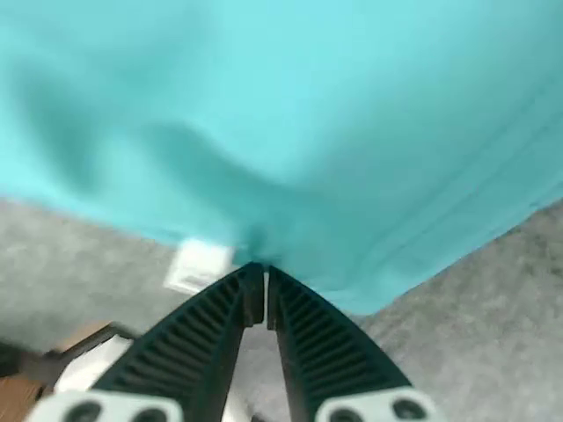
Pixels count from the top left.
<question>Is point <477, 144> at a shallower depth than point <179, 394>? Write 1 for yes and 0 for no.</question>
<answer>0</answer>
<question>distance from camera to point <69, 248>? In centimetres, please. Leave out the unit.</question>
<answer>17.5</answer>
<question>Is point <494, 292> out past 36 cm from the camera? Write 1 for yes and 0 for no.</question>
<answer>0</answer>
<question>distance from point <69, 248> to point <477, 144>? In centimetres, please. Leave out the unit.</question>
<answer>16.8</answer>
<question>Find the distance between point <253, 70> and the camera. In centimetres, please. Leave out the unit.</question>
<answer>11.9</answer>
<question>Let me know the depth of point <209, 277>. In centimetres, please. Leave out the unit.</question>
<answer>14.1</answer>
